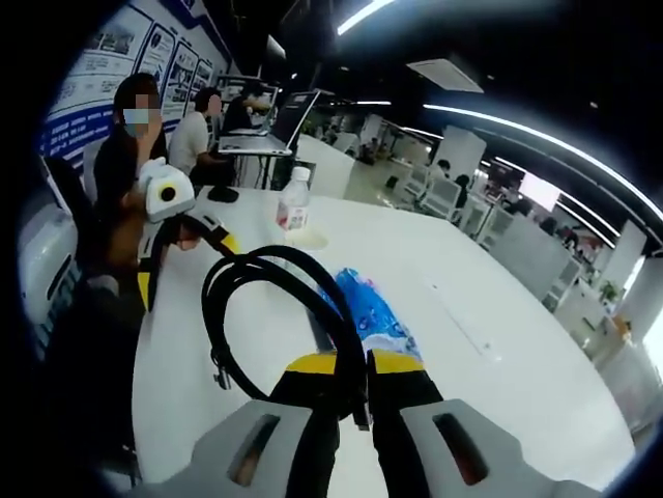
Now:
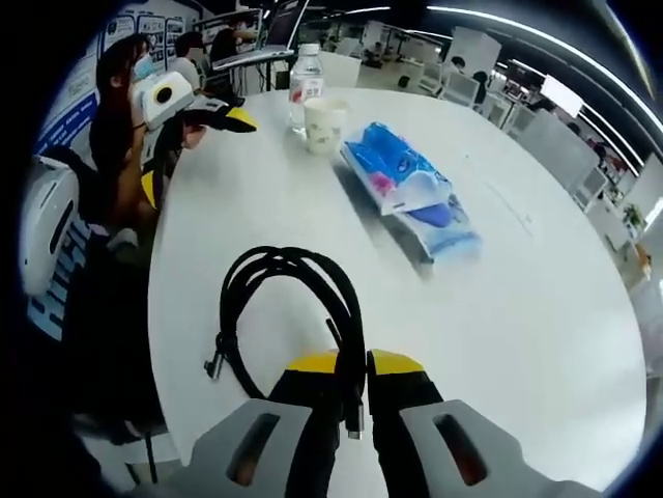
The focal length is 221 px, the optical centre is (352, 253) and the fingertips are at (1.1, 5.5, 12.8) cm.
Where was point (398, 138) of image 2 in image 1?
[365, 286]
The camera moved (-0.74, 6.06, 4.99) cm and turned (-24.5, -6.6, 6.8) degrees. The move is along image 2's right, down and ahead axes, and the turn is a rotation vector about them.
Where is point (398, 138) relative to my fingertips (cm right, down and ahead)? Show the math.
In image 1: (365, 286)
Lens distortion: too large to triangulate
Depth ≈ 24.0 cm
Right of the camera ≈ 5.6 cm
Down from the camera ≈ -14.1 cm
Offset = (right, down, depth) - fingertips = (5.6, -14.1, 24.0) - (1.1, 5.5, 12.8) = (4.5, -19.6, 11.2) cm
Would closing now pinch that exact spot? no
